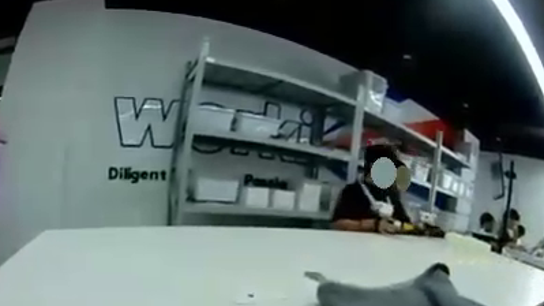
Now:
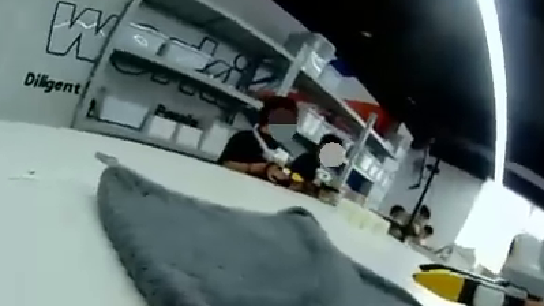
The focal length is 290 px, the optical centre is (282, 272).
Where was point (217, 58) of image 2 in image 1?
[284, 118]
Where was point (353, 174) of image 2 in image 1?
[438, 195]
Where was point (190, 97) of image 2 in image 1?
[271, 161]
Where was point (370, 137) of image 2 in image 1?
[442, 154]
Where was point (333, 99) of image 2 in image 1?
[399, 128]
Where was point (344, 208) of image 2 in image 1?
[451, 242]
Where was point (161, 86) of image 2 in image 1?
[242, 157]
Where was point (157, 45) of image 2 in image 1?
[229, 121]
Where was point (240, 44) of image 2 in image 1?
[301, 100]
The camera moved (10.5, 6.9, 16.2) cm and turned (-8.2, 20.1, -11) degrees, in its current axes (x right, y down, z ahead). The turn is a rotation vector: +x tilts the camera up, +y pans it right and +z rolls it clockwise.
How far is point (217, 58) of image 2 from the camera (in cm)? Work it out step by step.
Same point in image 1: (284, 118)
Lens distortion: too large to triangulate
Depth by eye ≈ 220.8 cm
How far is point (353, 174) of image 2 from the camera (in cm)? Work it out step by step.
Same point in image 1: (438, 195)
Lens distortion: too large to triangulate
Depth by eye ≈ 440.0 cm
